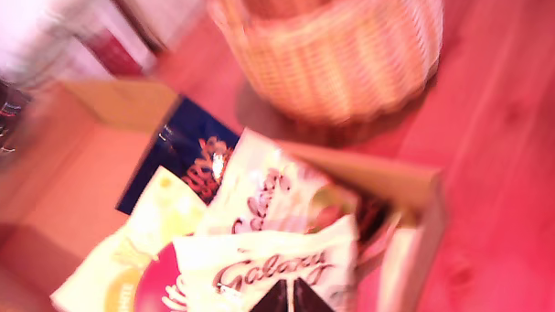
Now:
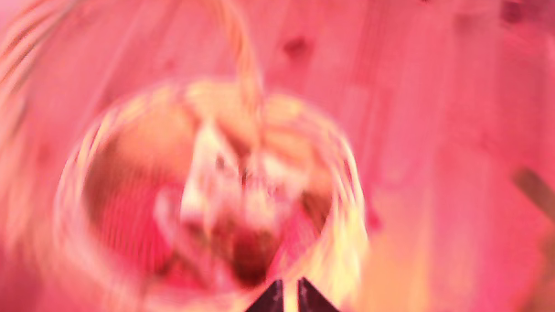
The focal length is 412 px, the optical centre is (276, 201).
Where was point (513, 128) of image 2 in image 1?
out of view
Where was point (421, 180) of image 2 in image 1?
[503, 3]
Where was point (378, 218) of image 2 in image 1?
[455, 35]
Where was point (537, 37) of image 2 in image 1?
out of view
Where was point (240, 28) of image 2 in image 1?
out of view
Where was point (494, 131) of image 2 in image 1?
out of view
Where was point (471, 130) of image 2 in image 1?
out of view
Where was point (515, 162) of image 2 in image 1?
out of view
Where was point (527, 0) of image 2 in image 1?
out of view
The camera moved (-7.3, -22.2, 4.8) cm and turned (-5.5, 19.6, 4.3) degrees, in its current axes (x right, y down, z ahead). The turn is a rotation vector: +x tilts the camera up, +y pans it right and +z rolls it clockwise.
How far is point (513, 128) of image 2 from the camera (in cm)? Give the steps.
Match in image 1: out of view, so can't triangulate
Depth by eye ≈ 38.6 cm
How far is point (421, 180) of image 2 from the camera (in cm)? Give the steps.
Match in image 1: (503, 3)
Lens distortion: small
Without the rotation = (503, 3) rotated by (5.5, -19.6, -4.3) degrees = (335, -33)
Shift in y = -33 - 180 = -213 px
Pixels from centre = -33 - 201 = -234 px
Depth = (focal length · move down - pixels from centre · move ahead) / shift = (412 · (-22.2) - (-234) · 4.8) / (-213) = (-9146.4 - (-1123.2)) / (-213) = -8023.2 / (-213) = 37.7 cm
